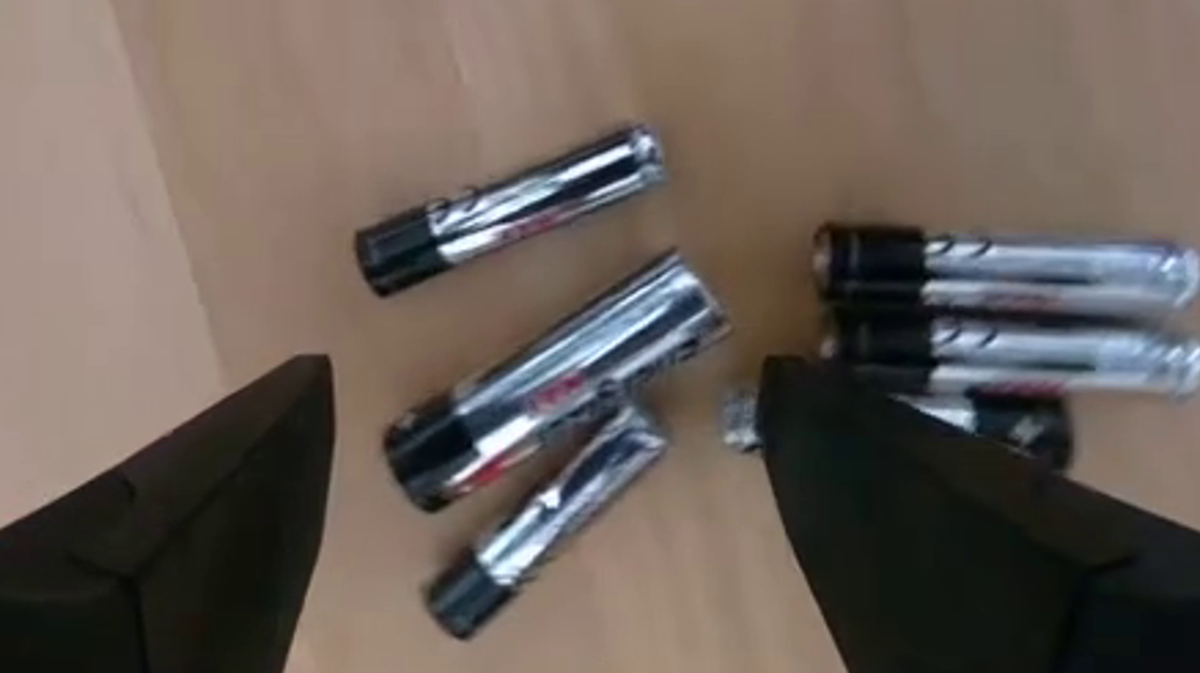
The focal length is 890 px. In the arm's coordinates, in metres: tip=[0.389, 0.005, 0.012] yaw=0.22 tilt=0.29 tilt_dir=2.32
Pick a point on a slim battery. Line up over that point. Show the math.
Slim battery: at (490, 572)
Going straight down, the gripper lands at: (572, 382)
Error right in the picture ≈ -0.012 m
Error up in the picture ≈ -0.029 m
Picture right, in the arm's axes = (cos(yaw), sin(yaw)) = (cos(0.22), sin(0.22)) = (0.976, 0.218)
Picture up, in the arm's axes = (-sin(yaw), cos(yaw)) = (-0.218, 0.976)
Move = error right * picture right + error up * picture up = -0.012 * (0.976, 0.218) + (-0.029) * (-0.218, 0.976) = (-0.005, -0.031) m
New position = tip + move = (0.389, 0.005) + (-0.005, -0.031) = (0.384, -0.026) m
Length of the move = sqrt((-0.005)^2 + (-0.031)^2) = 0.031 m
Already lined up (within 0.02 m)? 0.031 >= 0.02, so no
